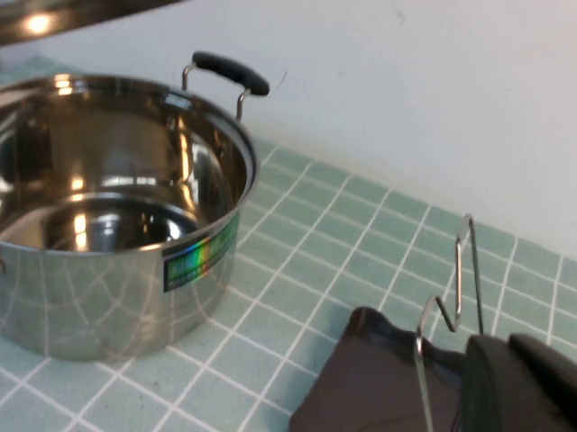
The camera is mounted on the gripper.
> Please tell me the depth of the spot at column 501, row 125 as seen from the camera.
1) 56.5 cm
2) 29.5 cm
1
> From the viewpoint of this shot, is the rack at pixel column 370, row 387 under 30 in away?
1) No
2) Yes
2
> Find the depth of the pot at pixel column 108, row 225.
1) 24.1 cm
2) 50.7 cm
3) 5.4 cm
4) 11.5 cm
2
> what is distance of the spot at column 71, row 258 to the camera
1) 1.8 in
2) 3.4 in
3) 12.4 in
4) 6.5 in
3
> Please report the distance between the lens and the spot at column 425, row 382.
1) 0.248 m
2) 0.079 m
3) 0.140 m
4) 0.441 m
4
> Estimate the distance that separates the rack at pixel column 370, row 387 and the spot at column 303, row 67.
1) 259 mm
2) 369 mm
2
